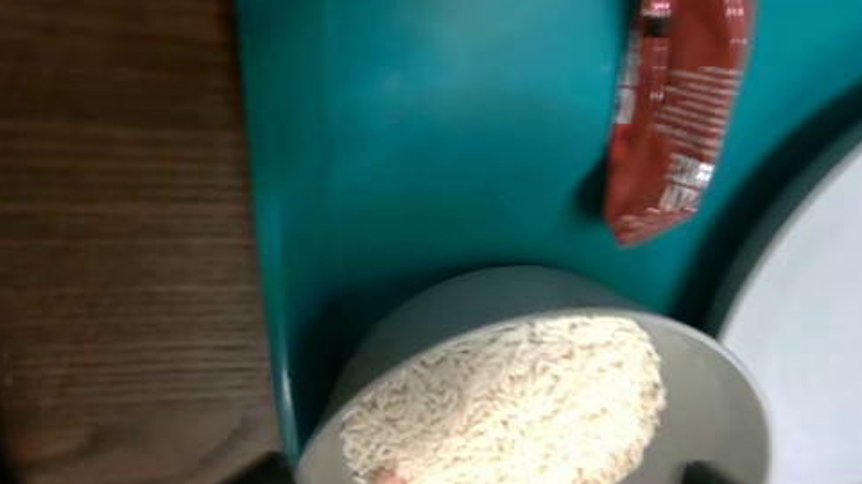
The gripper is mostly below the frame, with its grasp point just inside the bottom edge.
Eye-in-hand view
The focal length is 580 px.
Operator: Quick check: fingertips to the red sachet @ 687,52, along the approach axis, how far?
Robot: 61mm
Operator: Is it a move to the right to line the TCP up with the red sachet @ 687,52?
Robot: Yes
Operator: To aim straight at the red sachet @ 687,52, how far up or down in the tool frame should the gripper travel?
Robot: 60mm up
